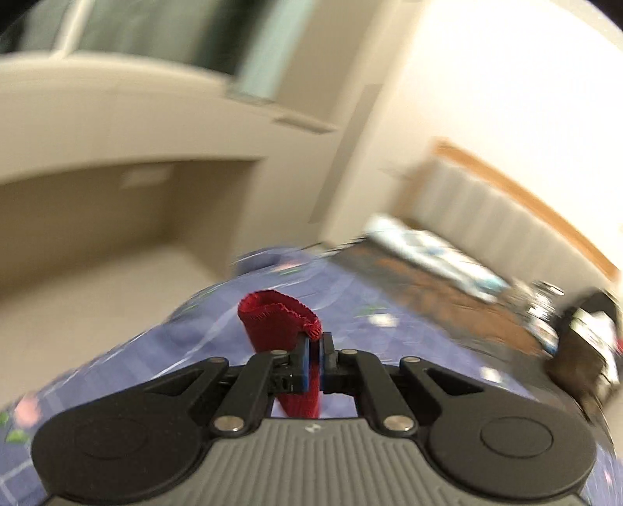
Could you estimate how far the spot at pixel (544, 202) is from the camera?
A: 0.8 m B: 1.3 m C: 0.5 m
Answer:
B
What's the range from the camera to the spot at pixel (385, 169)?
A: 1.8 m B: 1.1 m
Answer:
A
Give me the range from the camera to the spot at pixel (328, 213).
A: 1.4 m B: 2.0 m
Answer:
B
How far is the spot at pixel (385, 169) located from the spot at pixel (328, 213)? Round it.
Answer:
0.5 m
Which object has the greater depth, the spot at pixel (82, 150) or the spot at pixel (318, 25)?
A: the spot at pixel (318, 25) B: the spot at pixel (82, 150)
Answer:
A
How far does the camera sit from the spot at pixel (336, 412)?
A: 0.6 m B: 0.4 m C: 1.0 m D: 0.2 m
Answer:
B
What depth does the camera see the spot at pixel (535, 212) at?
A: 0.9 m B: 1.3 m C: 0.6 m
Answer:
B
